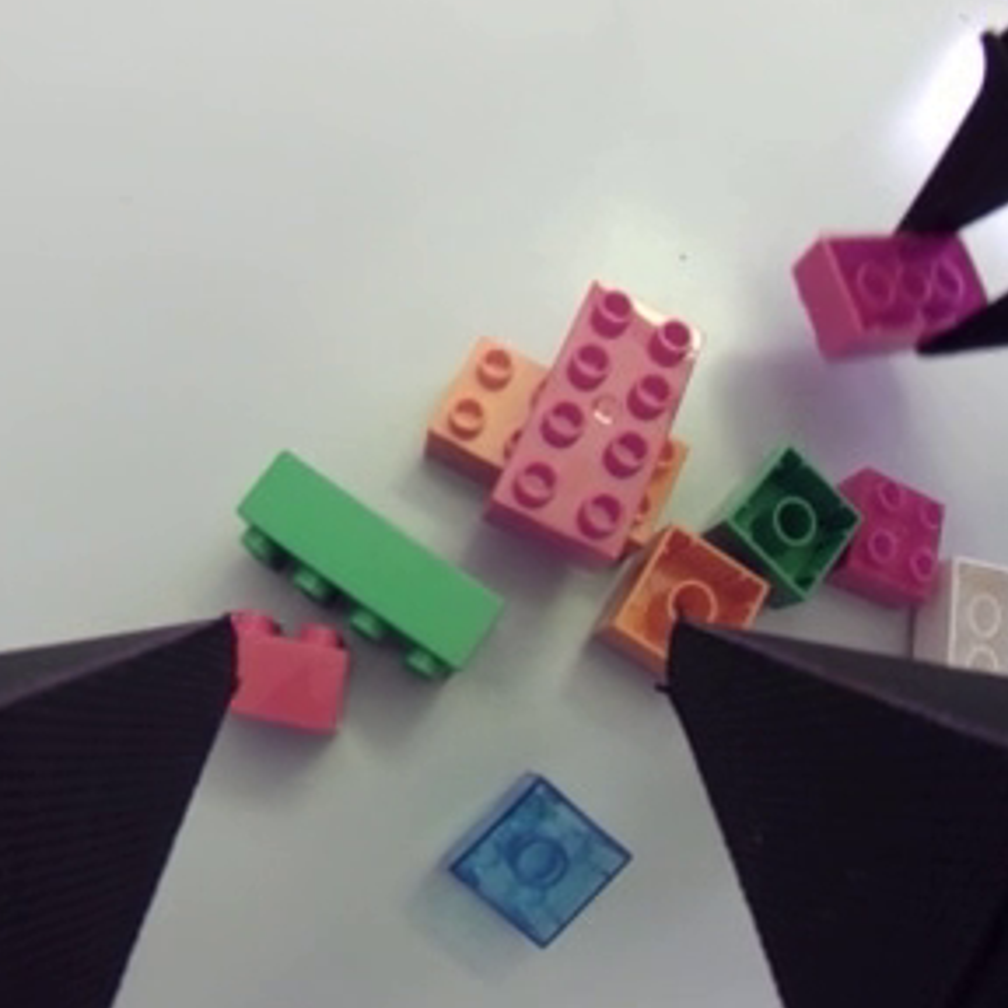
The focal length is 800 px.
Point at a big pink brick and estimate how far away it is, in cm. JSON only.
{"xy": [596, 418], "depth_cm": 18.0}
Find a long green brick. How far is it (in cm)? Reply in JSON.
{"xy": [369, 561], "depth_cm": 17.6}
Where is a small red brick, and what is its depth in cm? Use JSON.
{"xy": [281, 673], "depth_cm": 16.7}
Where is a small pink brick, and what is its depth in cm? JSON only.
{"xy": [887, 533], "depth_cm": 19.5}
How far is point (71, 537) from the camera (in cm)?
20.3
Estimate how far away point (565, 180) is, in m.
0.25
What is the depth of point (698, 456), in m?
0.22
